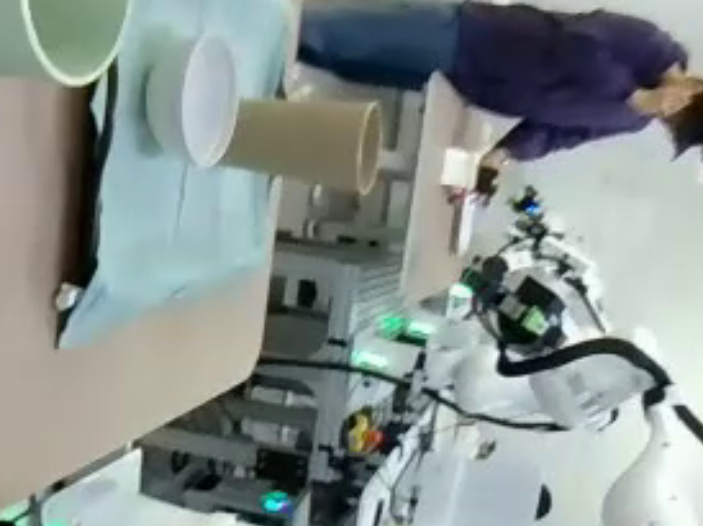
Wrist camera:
Question: Where along the depth axis is the spot at (229, 324), counting from the camera?
Answer: 112.2 centimeters

Question: Find the depth of the spot at (191, 486).
Answer: 260.5 centimeters

Question: Depth reading at the spot at (147, 245)?
Answer: 78.4 centimeters

